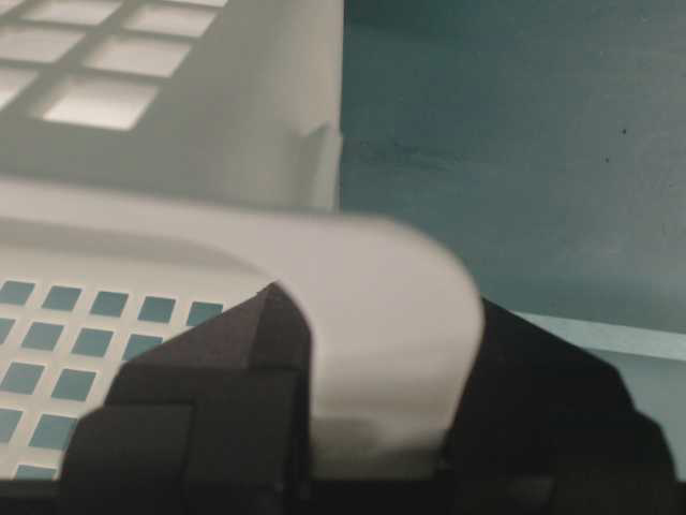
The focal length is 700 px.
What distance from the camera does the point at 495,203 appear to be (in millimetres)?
221

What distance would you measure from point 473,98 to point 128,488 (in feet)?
0.51

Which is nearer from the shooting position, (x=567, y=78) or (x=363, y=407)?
(x=363, y=407)

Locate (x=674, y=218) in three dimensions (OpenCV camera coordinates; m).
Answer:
(0.105, -0.015, 0.218)

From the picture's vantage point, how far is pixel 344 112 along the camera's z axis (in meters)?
0.21

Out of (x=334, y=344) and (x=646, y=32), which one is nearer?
(x=334, y=344)

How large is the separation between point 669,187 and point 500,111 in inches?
2.31

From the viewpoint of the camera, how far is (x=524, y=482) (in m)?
0.08

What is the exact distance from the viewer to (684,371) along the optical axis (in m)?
0.26

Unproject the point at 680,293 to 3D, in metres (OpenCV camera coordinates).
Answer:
(0.115, 0.009, 0.235)

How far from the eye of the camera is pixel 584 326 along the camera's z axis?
0.813 ft

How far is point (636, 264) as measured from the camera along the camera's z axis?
0.23 meters

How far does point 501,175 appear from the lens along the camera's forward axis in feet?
0.70

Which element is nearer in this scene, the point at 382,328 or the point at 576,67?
the point at 382,328

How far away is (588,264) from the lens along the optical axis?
0.23 m

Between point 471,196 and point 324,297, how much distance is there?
5.88 inches

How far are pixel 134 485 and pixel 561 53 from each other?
164 mm

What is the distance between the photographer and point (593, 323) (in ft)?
0.81

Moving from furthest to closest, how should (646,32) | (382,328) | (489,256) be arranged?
1. (489,256)
2. (646,32)
3. (382,328)

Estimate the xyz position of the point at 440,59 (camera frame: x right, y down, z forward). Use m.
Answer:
(0.028, -0.058, 0.195)

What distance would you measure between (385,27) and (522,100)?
1.76 inches

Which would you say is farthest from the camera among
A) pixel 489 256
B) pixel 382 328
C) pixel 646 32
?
pixel 489 256

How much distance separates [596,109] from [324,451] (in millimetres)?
149
